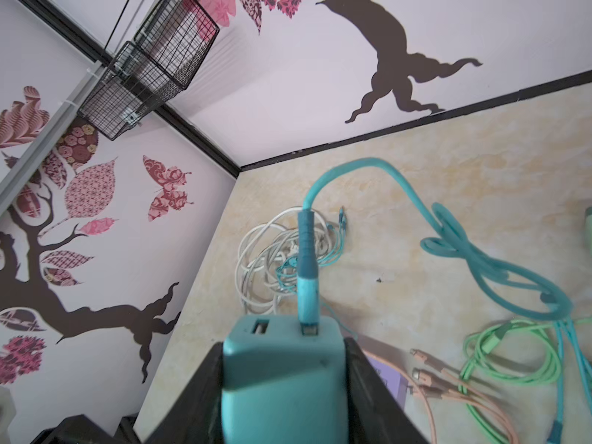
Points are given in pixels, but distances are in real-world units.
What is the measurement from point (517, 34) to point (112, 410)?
3.581 ft

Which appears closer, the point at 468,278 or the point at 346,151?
the point at 468,278

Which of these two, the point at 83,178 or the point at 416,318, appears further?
the point at 83,178

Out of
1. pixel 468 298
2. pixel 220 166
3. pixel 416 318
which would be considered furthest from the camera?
pixel 220 166

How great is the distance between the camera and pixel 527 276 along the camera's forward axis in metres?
0.296

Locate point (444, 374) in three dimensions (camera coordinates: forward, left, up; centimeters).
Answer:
(30.4, -17.0, -16.4)

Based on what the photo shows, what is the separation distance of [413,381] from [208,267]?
55.7 cm

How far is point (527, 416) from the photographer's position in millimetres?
261

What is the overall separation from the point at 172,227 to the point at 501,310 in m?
0.758

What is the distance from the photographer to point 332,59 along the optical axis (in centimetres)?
47.6

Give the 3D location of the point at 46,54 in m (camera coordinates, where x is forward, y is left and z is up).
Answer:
(0.523, 0.570, 0.359)

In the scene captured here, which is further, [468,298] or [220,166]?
[220,166]

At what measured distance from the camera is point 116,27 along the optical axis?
51.5 cm

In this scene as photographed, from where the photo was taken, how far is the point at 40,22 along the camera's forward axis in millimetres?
512

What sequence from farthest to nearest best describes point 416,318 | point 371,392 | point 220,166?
point 220,166 > point 416,318 > point 371,392

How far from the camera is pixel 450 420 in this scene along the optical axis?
290 millimetres

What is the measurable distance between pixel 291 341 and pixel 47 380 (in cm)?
77.0

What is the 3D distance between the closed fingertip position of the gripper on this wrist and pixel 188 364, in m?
0.603

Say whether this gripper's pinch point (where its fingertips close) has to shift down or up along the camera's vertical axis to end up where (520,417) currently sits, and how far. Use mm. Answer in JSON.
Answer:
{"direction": "down", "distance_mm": 131}

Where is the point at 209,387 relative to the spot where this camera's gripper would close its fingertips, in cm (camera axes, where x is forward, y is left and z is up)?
(-2.4, 1.9, 0.2)

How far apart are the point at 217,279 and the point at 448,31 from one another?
0.672 meters

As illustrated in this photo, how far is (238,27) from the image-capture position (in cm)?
46.7

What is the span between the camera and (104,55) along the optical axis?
1.908ft

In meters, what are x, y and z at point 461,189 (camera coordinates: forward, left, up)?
(0.389, -0.249, 0.046)

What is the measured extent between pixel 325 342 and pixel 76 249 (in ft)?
2.374

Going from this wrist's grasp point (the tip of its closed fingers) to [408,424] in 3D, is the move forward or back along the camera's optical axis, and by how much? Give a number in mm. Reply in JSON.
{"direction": "back", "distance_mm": 35}

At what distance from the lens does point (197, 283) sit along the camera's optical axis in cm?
70.7
